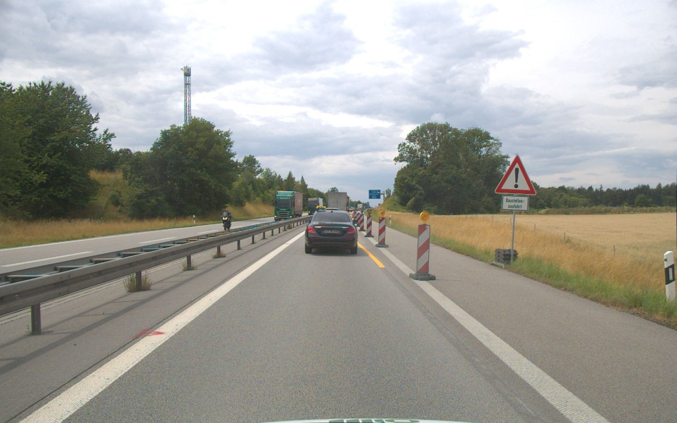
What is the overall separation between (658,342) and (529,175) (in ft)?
30.6

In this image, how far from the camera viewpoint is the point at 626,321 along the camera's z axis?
8.03 meters

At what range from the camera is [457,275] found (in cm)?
1345

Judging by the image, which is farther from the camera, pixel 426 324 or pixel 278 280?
pixel 278 280

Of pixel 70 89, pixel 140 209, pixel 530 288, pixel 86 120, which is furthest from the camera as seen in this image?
pixel 140 209

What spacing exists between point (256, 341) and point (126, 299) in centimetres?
484

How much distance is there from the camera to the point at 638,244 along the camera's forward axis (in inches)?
1504

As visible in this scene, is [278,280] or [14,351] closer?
[14,351]

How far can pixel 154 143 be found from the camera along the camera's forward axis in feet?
249

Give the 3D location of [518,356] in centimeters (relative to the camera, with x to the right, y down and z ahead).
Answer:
(185, 151, 605)

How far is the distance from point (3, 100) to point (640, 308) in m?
55.7

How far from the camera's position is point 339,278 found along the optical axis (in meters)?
12.8

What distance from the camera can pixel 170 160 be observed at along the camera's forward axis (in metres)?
74.4

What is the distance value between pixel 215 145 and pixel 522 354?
243 ft

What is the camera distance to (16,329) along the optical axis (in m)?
8.09

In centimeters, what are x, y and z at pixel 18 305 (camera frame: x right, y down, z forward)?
(-364, 103, 635)

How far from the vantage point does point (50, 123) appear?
61.6 m

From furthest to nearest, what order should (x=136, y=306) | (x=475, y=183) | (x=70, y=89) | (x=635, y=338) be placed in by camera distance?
(x=70, y=89), (x=475, y=183), (x=136, y=306), (x=635, y=338)

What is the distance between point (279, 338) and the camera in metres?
6.72

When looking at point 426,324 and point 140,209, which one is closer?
point 426,324

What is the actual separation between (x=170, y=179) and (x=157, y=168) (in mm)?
2341

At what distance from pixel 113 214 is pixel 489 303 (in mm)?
68427

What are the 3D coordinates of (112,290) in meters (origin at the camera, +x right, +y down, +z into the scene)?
(-4.92, 1.66, 12.08)
